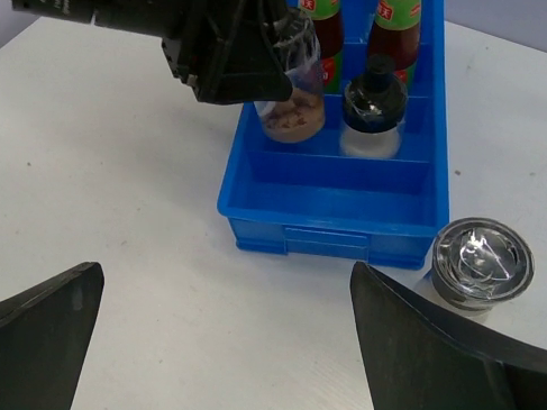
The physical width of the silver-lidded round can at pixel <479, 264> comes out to 6.3 centimeters.
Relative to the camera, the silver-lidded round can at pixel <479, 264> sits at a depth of 29.0 centimeters.
